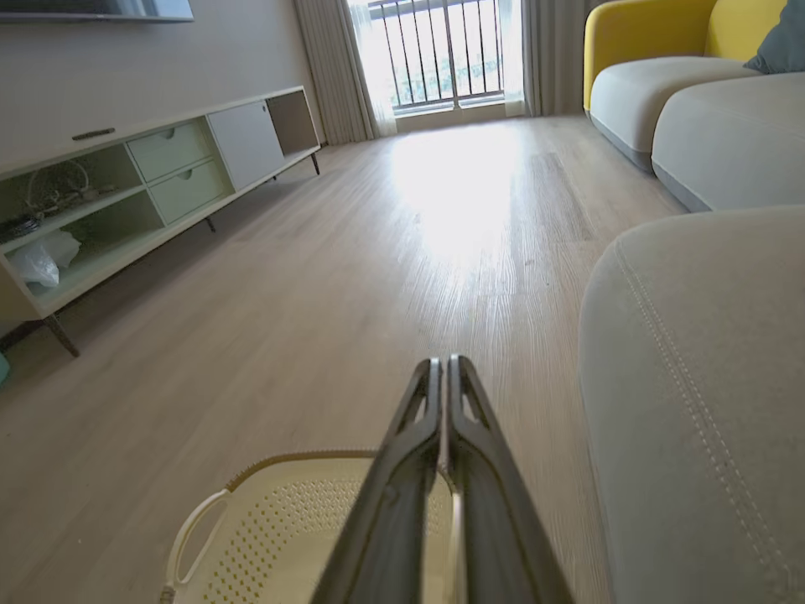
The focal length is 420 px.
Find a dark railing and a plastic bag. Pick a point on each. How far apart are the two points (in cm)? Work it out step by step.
Dark railing: pixel (439, 32), depth ≈ 323.2 cm
Plastic bag: pixel (49, 254), depth ≈ 113.1 cm
Gap in the image plane ≈ 225.8 cm
Depth gap = 323.2 − 113.1 = 210.1 cm
Distance = √(gap in the image plane² + depth gap²) = √(225.8² + 210.1²) = 308.4 cm
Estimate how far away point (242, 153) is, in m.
1.821
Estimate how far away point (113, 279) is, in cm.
163.4
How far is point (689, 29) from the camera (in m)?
2.182
